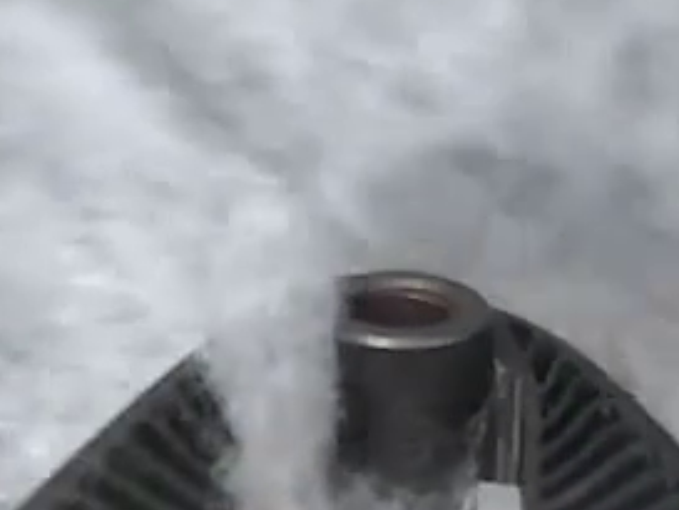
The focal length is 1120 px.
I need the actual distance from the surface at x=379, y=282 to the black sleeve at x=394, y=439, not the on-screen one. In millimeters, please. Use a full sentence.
The segment joining the surface at x=379, y=282 and the black sleeve at x=394, y=439 has a length of 17 millimeters.

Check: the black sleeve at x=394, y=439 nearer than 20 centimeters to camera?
yes

